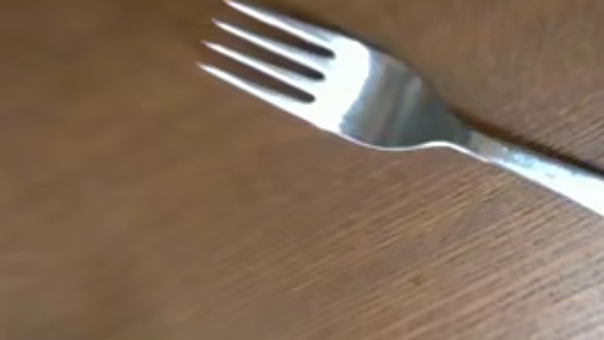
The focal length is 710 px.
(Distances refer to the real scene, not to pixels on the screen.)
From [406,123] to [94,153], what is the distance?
0.291 feet

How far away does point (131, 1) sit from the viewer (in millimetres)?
196

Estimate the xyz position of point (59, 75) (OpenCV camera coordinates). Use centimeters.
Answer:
(-6.7, -2.7, 20.0)

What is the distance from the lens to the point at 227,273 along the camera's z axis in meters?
0.210

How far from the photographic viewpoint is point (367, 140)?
0.201 m

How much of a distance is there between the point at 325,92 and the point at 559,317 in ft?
0.320

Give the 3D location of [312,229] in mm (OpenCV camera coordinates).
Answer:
(3, 17, 207)

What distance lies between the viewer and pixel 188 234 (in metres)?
0.208

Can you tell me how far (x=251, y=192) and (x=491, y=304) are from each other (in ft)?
0.257

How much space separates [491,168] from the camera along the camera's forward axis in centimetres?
20.2

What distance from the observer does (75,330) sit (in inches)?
8.41

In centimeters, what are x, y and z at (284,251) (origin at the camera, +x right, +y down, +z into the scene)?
(-0.5, 2.3, 20.8)

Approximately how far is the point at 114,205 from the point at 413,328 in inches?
3.71

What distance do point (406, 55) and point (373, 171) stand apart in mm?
34

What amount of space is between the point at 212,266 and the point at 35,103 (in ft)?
0.223

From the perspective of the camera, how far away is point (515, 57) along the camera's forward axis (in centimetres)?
19.7

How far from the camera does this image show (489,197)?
0.204 meters

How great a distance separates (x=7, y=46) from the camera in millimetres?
199
